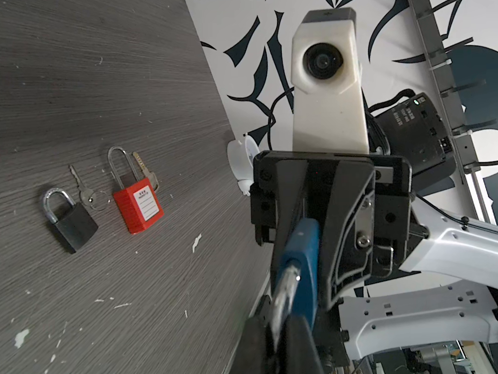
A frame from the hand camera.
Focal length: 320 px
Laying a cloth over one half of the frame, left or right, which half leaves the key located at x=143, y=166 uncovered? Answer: right
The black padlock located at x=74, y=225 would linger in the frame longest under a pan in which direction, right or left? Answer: left
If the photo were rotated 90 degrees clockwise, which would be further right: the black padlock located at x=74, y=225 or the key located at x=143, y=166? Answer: the key
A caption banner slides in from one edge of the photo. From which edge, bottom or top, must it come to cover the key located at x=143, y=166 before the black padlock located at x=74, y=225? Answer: top
